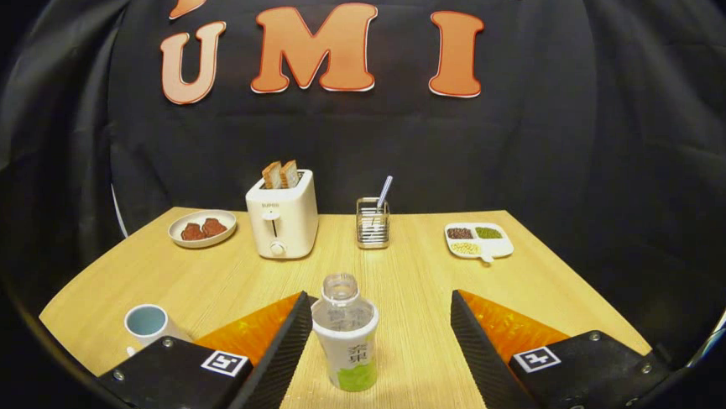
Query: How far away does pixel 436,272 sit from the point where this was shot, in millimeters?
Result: The camera is 511 millimeters from pixel 436,272.
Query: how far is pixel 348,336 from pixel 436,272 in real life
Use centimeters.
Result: I get 35.8 centimeters.
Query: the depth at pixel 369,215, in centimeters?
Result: Pixel 369,215 sits about 60.6 centimeters away.
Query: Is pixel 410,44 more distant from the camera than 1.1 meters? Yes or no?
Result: No.
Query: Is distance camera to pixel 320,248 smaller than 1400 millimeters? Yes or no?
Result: Yes.
